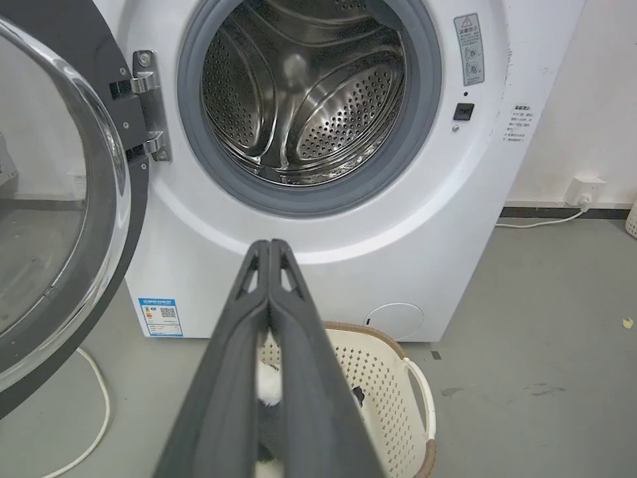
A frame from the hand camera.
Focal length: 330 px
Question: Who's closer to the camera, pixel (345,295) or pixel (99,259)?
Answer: Pixel (99,259), I think.

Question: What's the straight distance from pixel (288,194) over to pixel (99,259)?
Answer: Straight line: 29.0 cm.

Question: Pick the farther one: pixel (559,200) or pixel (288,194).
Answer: The farther one is pixel (559,200).

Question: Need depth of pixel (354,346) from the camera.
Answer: Around 56.5 cm.

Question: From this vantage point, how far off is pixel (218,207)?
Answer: 49.1 cm or so.

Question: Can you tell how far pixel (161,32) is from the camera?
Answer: Somewhere near 35.2 cm.

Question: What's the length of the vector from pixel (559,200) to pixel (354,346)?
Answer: The distance is about 102.7 cm.

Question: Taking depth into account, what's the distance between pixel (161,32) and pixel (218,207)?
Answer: I get 24.1 cm.

